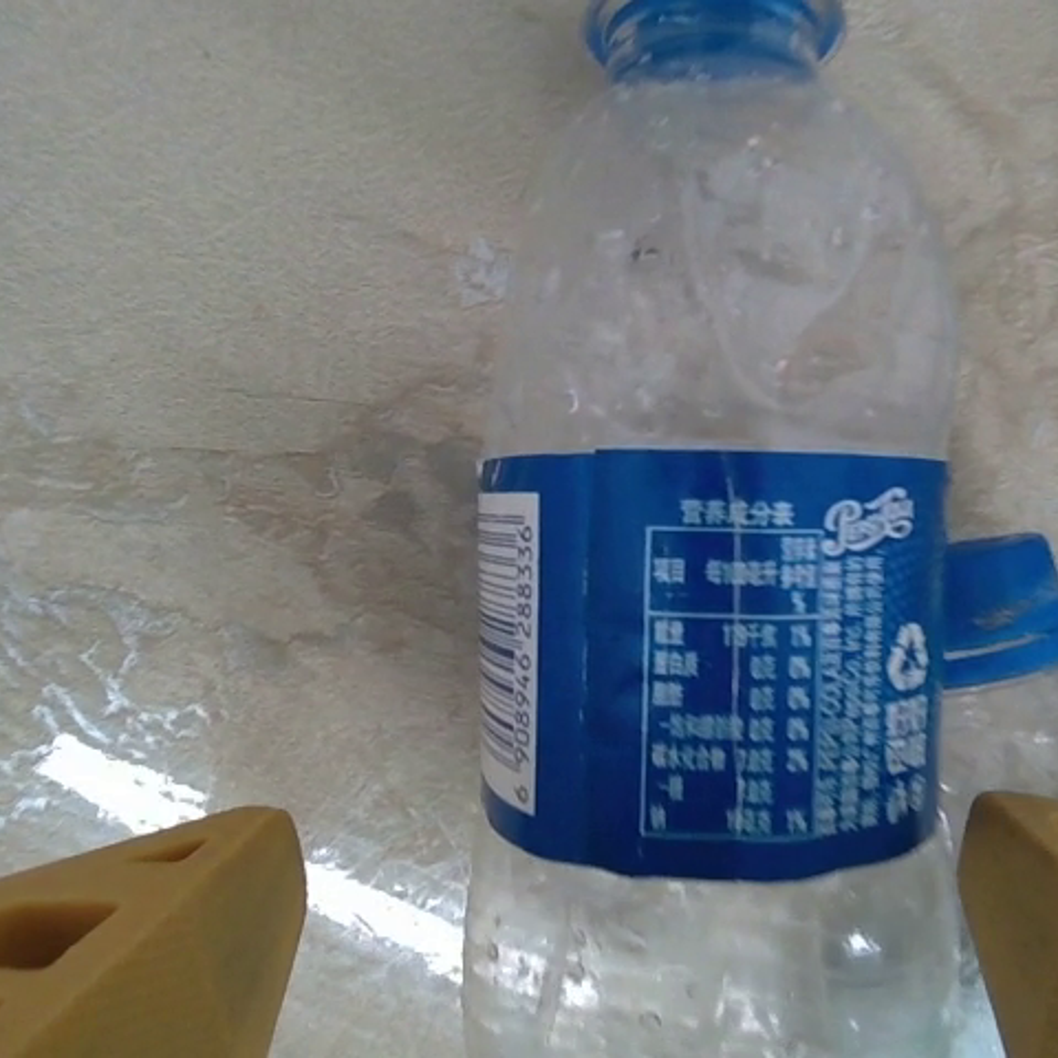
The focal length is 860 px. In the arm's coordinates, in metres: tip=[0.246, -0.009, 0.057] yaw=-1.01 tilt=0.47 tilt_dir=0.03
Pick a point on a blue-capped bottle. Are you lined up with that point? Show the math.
Blue-capped bottle: pixel (726, 677)
Going straight down, the gripper lands at: (555, 727)
Offset right in the image ≈ 0.006 m
Offset up in the image ≈ 0.020 m
Image right, in the arm's axes = (cos(yaw), sin(yaw)) = (cos(-1.01), sin(-1.01)) = (0.532, -0.847)
Image up, in the arm's axes = (-sin(yaw), cos(yaw)) = (0.847, 0.532)
Move = offset right · image right + offset up · image up = 0.006 · (0.532, -0.847) + 0.020 · (0.847, 0.532) = (0.020, 0.006) m
Goal = tip + move = (0.246, -0.009) + (0.020, 0.006) = (0.266, -0.003) m
Length of the move = √(0.020² + 0.006²) = 0.021 m
Lined up (within 0.02 m)? 0.021 ≥ 0.02, so no
